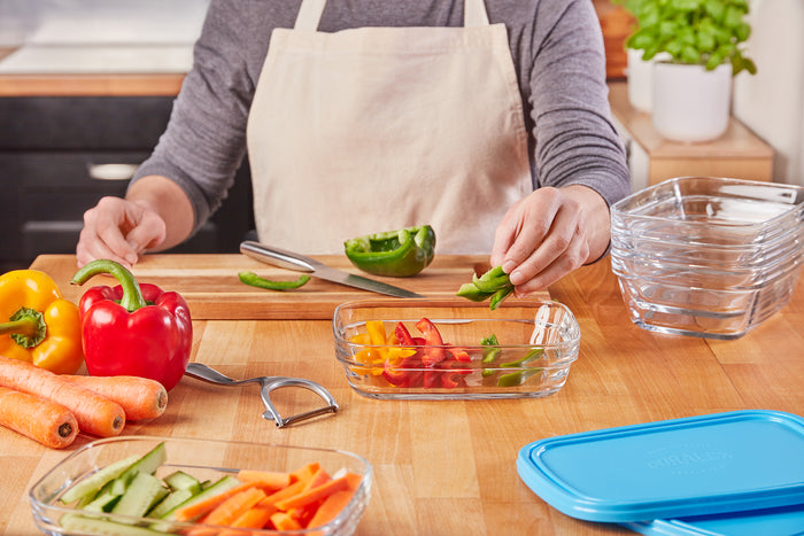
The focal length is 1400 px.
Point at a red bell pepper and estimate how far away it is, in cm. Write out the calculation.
Position in the image: (133, 327)
Edge pixels: (75, 274), (183, 373)
Size in the image = sqrt((183 - 75)^2 + (373 - 274)^2) = 147 px
Real size ≈ 11.1 cm
Distance = focal length * real size / size in the image = 1400 * 11.1 / 147 = 105.7 cm
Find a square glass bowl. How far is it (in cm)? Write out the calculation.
Position in the image: (458, 351)
Edge pixels: (337, 347), (578, 349)
Size in the image = sqrt((578 - 337)^2 + (349 - 347)^2) = 241 px
Real size ≈ 18.2 cm
Distance = focal length * real size / size in the image = 1400 * 18.2 / 241 = 105.7 cm
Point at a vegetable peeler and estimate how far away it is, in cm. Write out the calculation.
Position in the image: (267, 391)
Edge pixels: (186, 370), (337, 410)
Size in the image = sqrt((337 - 186)^2 + (410 - 370)^2) = 156 px
Real size ≈ 11.8 cm
Distance = focal length * real size / size in the image = 1400 * 11.8 / 156 = 105.9 cm
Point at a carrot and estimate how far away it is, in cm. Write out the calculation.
Position in the image: (128, 394)
Edge pixels: (62, 375), (167, 405)
Size in the image = sqrt((167 - 62)^2 + (405 - 375)^2) = 109 px
Real size ≈ 7.9 cm
Distance = focal length * real size / size in the image = 1400 * 7.9 / 109 = 101.5 cm
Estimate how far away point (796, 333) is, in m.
1.195
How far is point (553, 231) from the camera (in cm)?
118.0
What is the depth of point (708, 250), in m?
1.150
